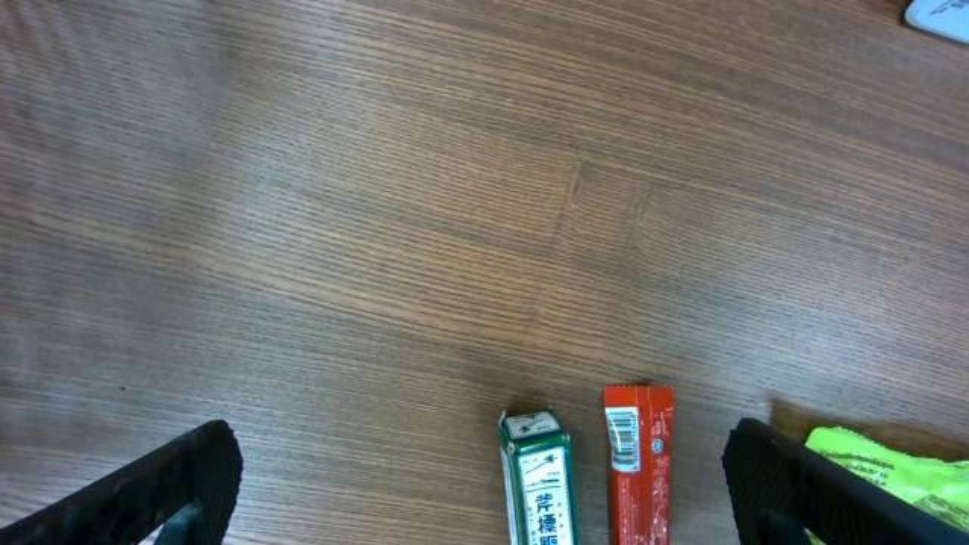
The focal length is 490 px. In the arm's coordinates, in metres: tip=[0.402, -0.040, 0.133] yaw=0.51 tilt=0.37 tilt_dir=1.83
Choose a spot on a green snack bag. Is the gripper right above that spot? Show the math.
Green snack bag: pixel (927, 482)
Spot straight below the gripper: (454, 314)
Error right in the image ≈ 0.254 m
Error up in the image ≈ -0.091 m
Image right, in the arm's axes = (cos(yaw), sin(yaw)) = (cos(0.51), sin(0.51)) = (0.873, 0.488)
Image up, in the arm's axes = (-sin(yaw), cos(yaw)) = (-0.488, 0.873)
Move = error right · image right + error up · image up = 0.254 · (0.873, 0.488) + (-0.091) · (-0.488, 0.873) = (0.266, 0.045) m
Goal = tip + move = (0.402, -0.040) + (0.266, 0.045) = (0.668, 0.005) m
Length of the move = √(0.266² + 0.045²) = 0.270 m
Lined up (within 0.02 m)? 0.270 ≥ 0.02, so no
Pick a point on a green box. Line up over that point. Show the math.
Green box: pixel (536, 444)
Spot straight below the gripper: (454, 314)
Error right in the image ≈ 0.037 m
Error up in the image ≈ -0.055 m
Image right, in the arm's axes = (cos(yaw), sin(yaw)) = (cos(0.51), sin(0.51)) = (0.873, 0.488)
Image up, in the arm's axes = (-sin(yaw), cos(yaw)) = (-0.488, 0.873)
Move = error right · image right + error up · image up = 0.037 · (0.873, 0.488) + (-0.055) · (-0.488, 0.873) = (0.059, -0.030) m
Goal = tip + move = (0.402, -0.040) + (0.059, -0.030) = (0.461, -0.070) m
Length of the move = √(0.059² + (-0.030)²) = 0.066 m
Lined up to begin with (within 0.02 m)? 0.066 ≥ 0.02, so no
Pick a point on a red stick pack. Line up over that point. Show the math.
Red stick pack: pixel (638, 403)
Spot straight below the gripper: (454, 314)
Error right in the image ≈ 0.093 m
Error up in the image ≈ -0.045 m
Image right, in the arm's axes = (cos(yaw), sin(yaw)) = (cos(0.51), sin(0.51)) = (0.873, 0.488)
Image up, in the arm's axes = (-sin(yaw), cos(yaw)) = (-0.488, 0.873)
Move = error right · image right + error up · image up = 0.093 · (0.873, 0.488) + (-0.045) · (-0.488, 0.873) = (0.103, 0.006) m
Goal = tip + move = (0.402, -0.040) + (0.103, 0.006) = (0.505, -0.034) m
Length of the move = √(0.103² + 0.006²) = 0.103 m
Lined up to begin with (within 0.02 m)? 0.103 ≥ 0.02, so no
